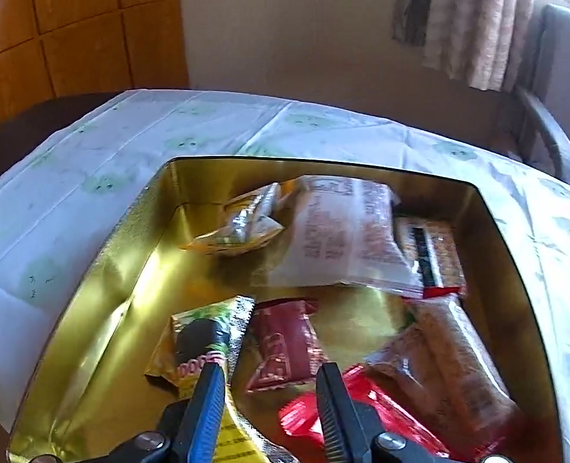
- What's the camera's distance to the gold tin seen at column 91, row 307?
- 207 millimeters
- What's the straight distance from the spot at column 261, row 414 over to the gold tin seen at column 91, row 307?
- 130 millimeters
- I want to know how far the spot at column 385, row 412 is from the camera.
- 167 millimeters
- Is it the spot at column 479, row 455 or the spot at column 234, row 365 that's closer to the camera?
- the spot at column 479, row 455
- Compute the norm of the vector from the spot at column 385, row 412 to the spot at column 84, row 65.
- 1399 millimeters
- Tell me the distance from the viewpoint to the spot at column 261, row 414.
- 187 millimeters
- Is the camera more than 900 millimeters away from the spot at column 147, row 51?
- yes
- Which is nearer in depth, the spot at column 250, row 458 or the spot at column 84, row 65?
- the spot at column 250, row 458
